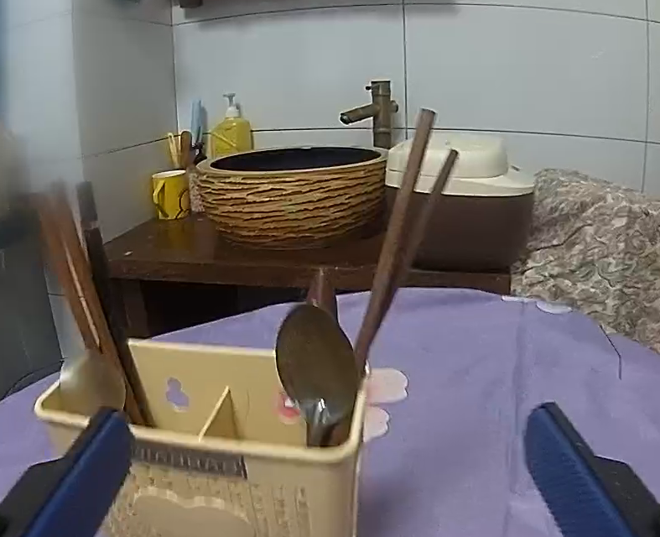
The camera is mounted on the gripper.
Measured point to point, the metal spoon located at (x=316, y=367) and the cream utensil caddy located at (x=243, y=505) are 0.064 m apart.
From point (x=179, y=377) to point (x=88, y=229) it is 0.088 m.
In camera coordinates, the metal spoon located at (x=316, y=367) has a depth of 0.200 m.
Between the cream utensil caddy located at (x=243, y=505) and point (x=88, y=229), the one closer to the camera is the cream utensil caddy located at (x=243, y=505).
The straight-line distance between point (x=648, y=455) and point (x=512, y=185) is 0.453 m.
